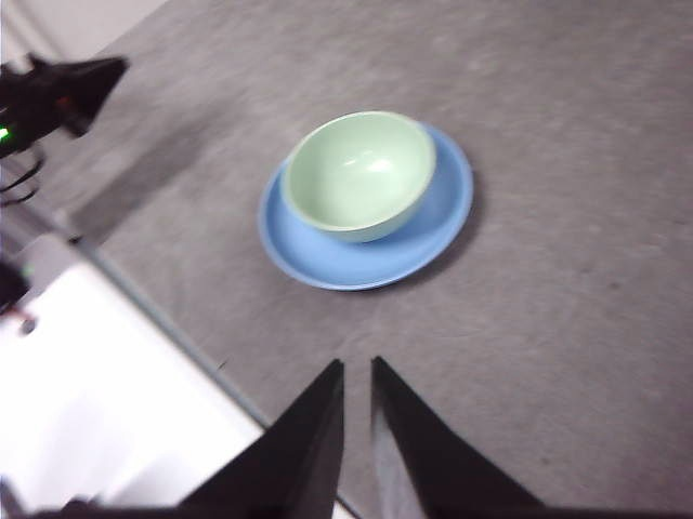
Let me check the distance from the green bowl at pixel column 360, row 174 to the blue plate at pixel column 433, row 231.
A) 10 centimetres
B) 20 centimetres
C) 77 centimetres
D) 39 centimetres
A
nearer the camera? the surface at column 29, row 204 or the surface at column 573, row 205
A) the surface at column 29, row 204
B) the surface at column 573, row 205
B
How far into the scene is the surface at column 531, row 235, counting from the camera?
A) 42 centimetres
B) 71 centimetres
A
